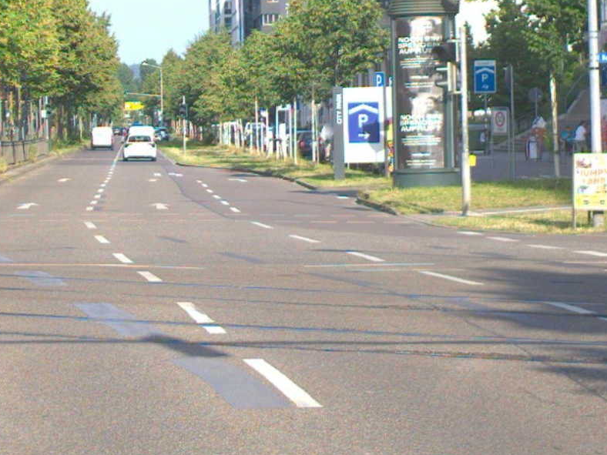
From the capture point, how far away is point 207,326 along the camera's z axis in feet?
63.0

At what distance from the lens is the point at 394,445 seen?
1221 centimetres

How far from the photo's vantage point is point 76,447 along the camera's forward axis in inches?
477

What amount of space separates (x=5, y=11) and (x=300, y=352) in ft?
193

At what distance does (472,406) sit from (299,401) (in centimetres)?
90

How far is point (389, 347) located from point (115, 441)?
17.0 feet

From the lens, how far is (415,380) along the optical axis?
49.5ft

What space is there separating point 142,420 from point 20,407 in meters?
0.91

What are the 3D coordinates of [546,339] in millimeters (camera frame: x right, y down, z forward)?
(1653, 756, 18107)

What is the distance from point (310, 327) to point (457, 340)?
4.68ft

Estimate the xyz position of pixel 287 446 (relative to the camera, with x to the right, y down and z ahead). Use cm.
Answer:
(-7, 100, 1213)

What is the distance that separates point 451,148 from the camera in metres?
59.9

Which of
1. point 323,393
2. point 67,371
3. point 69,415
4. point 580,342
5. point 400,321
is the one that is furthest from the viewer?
point 400,321

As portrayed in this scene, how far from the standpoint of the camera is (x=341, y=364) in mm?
16121

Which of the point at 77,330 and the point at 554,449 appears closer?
the point at 554,449

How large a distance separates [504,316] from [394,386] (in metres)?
5.69

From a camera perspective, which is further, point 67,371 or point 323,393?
point 67,371

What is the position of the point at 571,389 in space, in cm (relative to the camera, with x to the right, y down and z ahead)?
(147, 89, 1461)

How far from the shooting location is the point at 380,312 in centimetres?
2045

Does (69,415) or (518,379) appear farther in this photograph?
(518,379)

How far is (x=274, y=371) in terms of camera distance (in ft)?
50.9

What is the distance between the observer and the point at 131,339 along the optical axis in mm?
18166

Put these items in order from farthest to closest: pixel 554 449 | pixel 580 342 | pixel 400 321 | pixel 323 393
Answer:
pixel 400 321 > pixel 580 342 > pixel 323 393 > pixel 554 449
